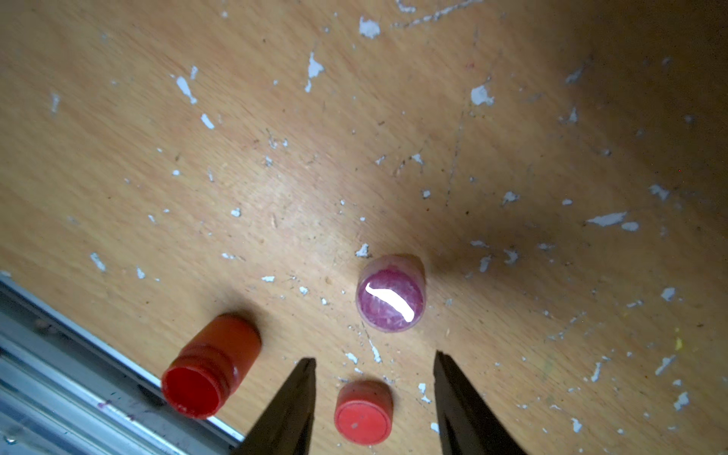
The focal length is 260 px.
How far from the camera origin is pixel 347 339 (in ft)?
0.460

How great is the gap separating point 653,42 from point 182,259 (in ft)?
0.724

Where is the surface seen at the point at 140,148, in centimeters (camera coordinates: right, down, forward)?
(-10.9, -3.4, 12.2)

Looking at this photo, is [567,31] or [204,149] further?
[204,149]

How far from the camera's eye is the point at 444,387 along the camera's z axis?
7.8 cm

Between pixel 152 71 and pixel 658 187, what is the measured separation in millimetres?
217

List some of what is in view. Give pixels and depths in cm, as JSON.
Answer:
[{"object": "pinkish-purple lid", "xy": [391, 293], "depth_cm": 11.3}, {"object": "open red jar", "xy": [212, 374], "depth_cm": 11.8}, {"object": "red lid", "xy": [364, 413], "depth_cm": 14.1}]

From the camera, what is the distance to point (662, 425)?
5.27 inches

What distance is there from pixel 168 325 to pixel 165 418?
3.54 inches

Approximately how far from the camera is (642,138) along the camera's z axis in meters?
0.098

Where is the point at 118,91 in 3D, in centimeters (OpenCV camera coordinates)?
(-11.3, -5.6, 11.5)

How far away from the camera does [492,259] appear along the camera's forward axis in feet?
0.389

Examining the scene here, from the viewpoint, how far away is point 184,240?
13.4cm

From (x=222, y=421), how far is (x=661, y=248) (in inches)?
10.29

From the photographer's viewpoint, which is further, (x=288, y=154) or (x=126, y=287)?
(x=126, y=287)

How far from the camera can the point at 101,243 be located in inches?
5.50

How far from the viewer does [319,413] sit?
6.27 inches

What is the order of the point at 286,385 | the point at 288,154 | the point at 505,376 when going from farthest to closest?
1. the point at 505,376
2. the point at 288,154
3. the point at 286,385
